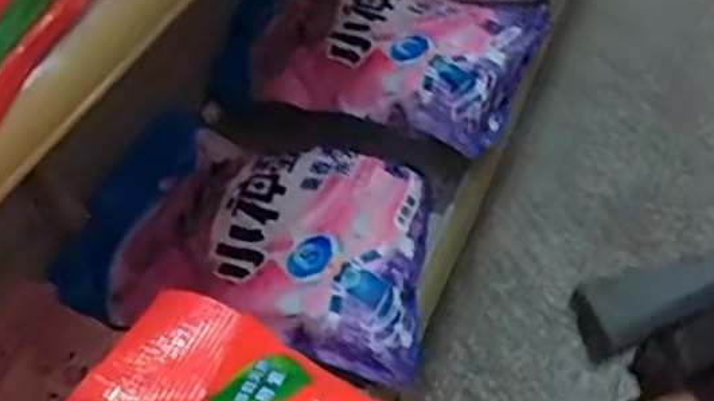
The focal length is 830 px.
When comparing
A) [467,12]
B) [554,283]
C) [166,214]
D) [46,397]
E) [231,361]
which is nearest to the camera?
[231,361]

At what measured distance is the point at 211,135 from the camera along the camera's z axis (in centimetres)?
107.2

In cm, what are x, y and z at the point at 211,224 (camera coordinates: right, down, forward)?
(-15.4, 2.5, 90.6)

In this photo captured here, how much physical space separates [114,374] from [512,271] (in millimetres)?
721

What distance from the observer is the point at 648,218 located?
1.121 meters

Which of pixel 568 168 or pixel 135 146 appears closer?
pixel 135 146

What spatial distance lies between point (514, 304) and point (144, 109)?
51.5 cm

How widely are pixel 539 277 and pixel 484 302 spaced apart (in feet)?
0.258

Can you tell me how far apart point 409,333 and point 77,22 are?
47.5cm

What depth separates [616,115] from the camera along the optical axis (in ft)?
4.357

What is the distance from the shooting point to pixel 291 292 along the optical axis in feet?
2.690

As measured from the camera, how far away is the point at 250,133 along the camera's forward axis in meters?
1.086

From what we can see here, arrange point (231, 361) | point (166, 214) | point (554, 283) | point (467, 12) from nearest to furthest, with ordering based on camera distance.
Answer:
point (231, 361) → point (166, 214) → point (554, 283) → point (467, 12)

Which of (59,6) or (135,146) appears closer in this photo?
(59,6)

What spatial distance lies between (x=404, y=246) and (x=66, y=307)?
1.132 feet

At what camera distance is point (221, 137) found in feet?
3.526

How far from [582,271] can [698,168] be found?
276 millimetres

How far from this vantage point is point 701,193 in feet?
3.721

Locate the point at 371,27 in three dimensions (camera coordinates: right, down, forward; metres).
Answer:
(0.019, -0.214, 1.033)

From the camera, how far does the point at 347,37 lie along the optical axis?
1.022 m

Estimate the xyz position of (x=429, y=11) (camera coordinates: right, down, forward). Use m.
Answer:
(0.096, -0.249, 1.095)

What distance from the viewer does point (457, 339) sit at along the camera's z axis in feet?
3.267

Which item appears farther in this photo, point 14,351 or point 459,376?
point 459,376
